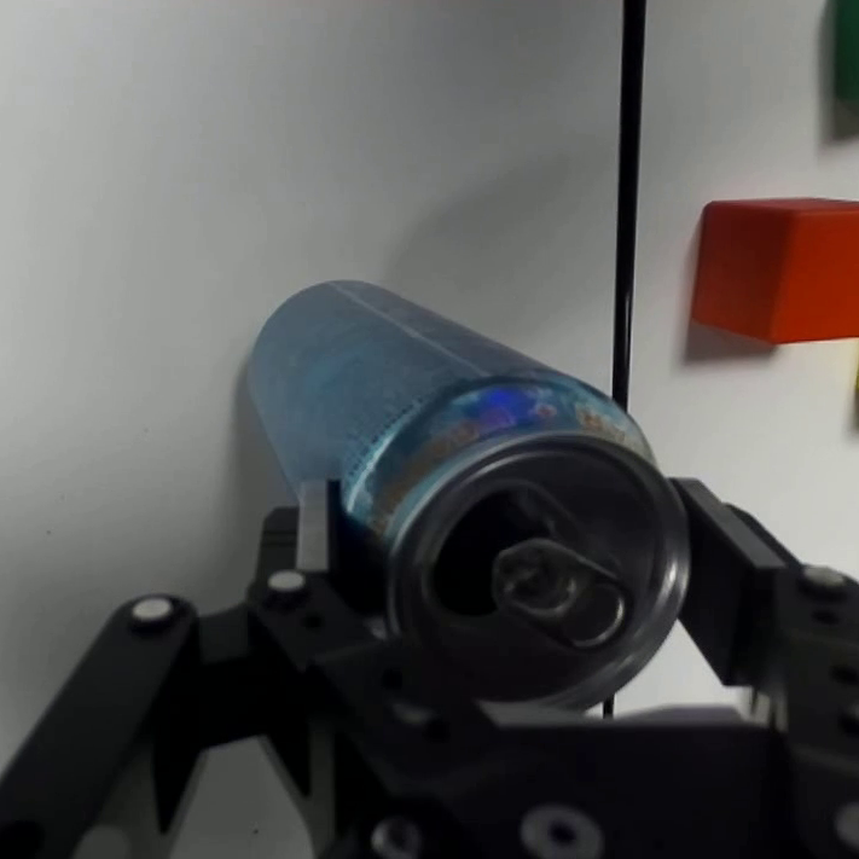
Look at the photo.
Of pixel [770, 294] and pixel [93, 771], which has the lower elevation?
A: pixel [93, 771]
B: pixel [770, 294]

B

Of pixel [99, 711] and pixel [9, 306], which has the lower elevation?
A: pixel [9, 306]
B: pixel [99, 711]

A

